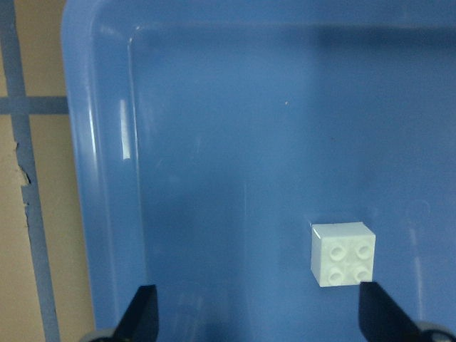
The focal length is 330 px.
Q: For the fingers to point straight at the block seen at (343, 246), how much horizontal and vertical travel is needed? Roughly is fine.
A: Right 5 centimetres, then up 1 centimetre
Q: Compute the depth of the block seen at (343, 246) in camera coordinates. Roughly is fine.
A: 19 centimetres
